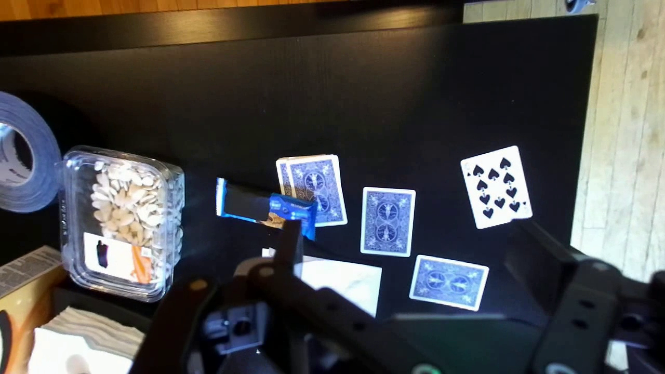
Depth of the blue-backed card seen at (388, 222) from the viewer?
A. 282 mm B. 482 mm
B
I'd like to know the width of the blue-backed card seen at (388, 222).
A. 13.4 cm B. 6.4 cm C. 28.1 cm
B
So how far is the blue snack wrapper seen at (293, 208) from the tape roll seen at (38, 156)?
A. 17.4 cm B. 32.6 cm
B
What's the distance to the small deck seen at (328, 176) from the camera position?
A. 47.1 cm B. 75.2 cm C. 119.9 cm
A
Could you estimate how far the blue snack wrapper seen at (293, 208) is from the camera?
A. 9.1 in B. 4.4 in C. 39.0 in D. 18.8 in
D
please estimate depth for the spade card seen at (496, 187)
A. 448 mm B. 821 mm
A
